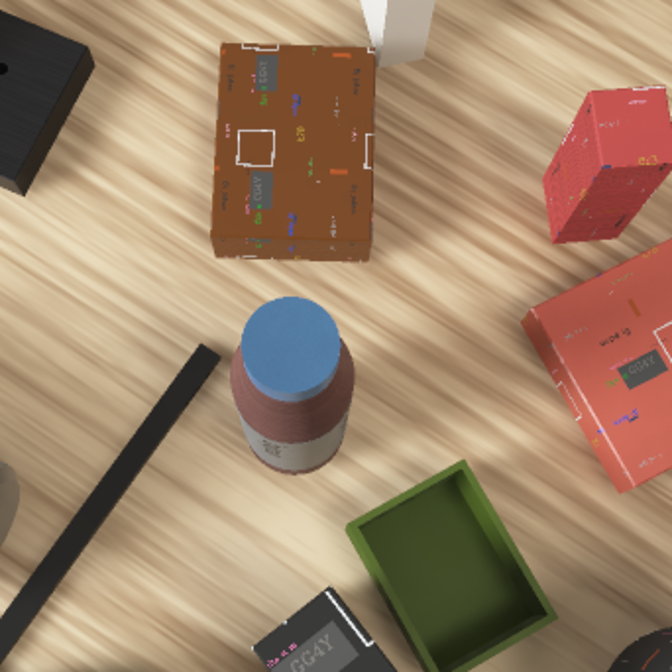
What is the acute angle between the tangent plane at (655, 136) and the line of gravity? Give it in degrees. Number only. 90
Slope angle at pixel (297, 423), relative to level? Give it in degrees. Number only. 73
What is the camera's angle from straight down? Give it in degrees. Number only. 16
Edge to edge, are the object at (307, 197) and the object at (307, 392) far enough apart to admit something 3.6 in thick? No
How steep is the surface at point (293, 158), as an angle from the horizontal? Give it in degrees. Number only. 0
